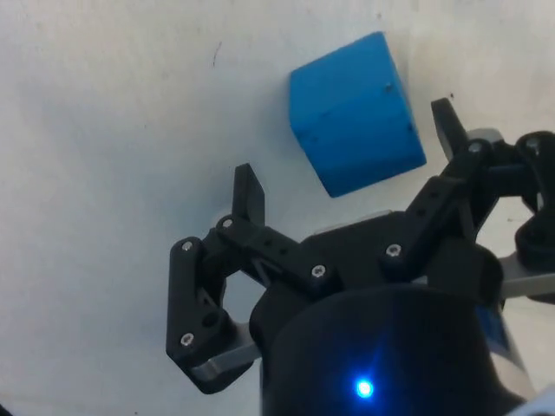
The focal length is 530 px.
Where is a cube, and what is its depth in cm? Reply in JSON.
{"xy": [355, 114], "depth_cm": 23.0}
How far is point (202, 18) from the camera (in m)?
0.254
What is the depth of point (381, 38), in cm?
24.8
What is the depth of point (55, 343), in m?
0.443
